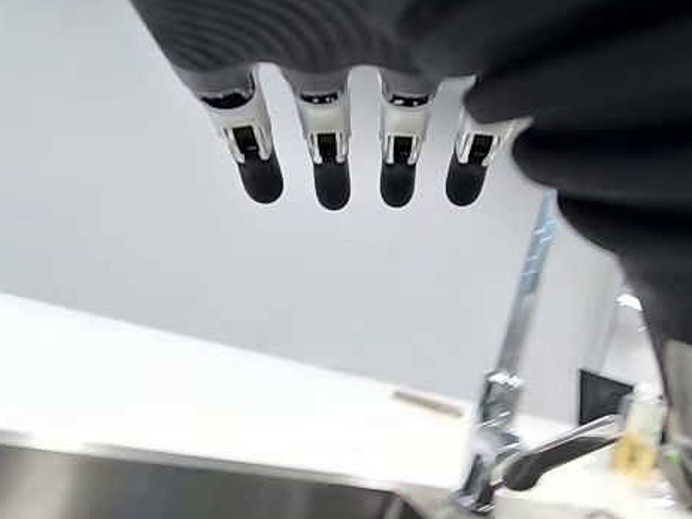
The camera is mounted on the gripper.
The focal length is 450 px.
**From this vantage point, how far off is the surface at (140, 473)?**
~35 centimeters

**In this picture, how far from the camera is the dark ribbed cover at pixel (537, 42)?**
~6 centimeters

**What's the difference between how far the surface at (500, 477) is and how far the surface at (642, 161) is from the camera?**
~36 centimeters

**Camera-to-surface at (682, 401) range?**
~11 centimeters

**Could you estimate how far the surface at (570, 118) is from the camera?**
~6 centimeters

